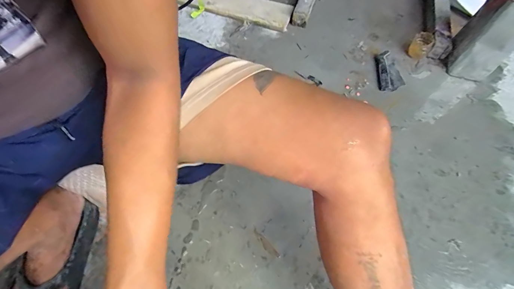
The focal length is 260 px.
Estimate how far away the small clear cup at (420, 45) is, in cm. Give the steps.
Edges: (429, 32), (413, 58)
True span ~ 9.7 cm
Span in the image = sqrt((429 - 413)**2 + (58 - 32)**2) = 31 px
Distance from the camera = focal length * true span / span in the image = 260 * 9.7 / 31 = 81.4 cm
